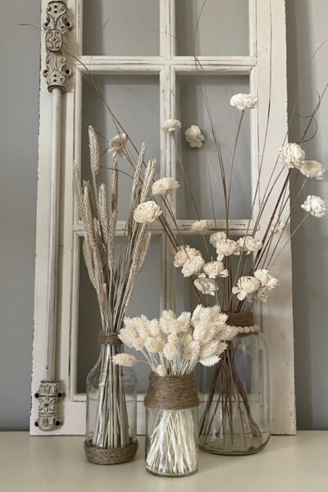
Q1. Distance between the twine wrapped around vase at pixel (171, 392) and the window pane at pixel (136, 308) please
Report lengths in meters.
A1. 0.257

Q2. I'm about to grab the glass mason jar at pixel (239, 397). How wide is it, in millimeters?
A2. 92

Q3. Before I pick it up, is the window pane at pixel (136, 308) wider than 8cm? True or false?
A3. true

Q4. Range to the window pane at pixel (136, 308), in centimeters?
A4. 131.3

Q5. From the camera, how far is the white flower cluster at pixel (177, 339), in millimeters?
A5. 1057

